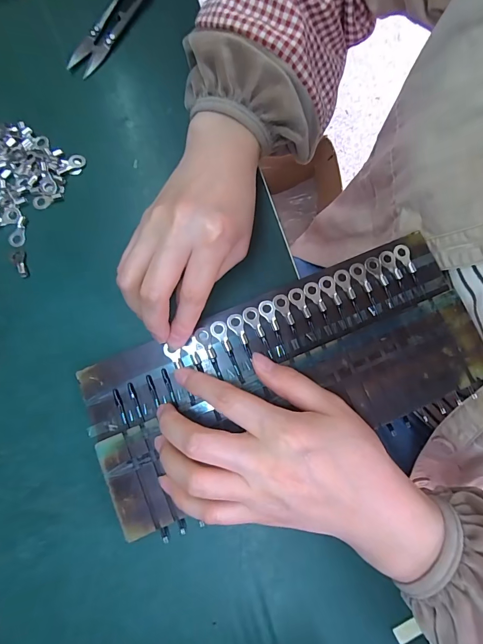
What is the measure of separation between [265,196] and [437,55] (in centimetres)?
14.2

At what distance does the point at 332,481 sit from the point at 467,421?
0.132 m

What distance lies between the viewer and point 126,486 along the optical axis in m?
0.235

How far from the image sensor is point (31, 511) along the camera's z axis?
0.807ft

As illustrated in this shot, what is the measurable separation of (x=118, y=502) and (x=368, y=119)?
1253 mm

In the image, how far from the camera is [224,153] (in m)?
0.241

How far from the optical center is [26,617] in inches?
9.36

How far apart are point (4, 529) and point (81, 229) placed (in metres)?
0.210

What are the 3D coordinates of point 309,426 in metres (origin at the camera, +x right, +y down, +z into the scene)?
(0.040, 0.058, 0.200)

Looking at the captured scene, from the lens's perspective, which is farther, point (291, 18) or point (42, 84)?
point (42, 84)

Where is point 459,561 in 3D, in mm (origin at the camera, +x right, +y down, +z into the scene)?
(120, 129, 188)

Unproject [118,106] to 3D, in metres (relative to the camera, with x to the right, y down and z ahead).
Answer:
(-0.097, -0.176, 0.290)

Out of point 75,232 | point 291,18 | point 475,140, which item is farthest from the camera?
point 75,232

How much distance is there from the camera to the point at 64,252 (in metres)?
0.274

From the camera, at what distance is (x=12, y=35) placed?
298 millimetres

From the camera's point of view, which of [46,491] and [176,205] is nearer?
[176,205]

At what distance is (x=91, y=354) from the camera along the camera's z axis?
0.841ft

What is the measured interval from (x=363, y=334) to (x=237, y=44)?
211mm

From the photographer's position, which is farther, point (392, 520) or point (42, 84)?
point (42, 84)

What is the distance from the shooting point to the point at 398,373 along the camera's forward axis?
23.8cm

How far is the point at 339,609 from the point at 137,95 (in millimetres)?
399

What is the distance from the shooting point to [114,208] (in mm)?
280

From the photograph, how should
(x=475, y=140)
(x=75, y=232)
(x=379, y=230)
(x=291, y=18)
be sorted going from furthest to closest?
1. (x=379, y=230)
2. (x=75, y=232)
3. (x=291, y=18)
4. (x=475, y=140)
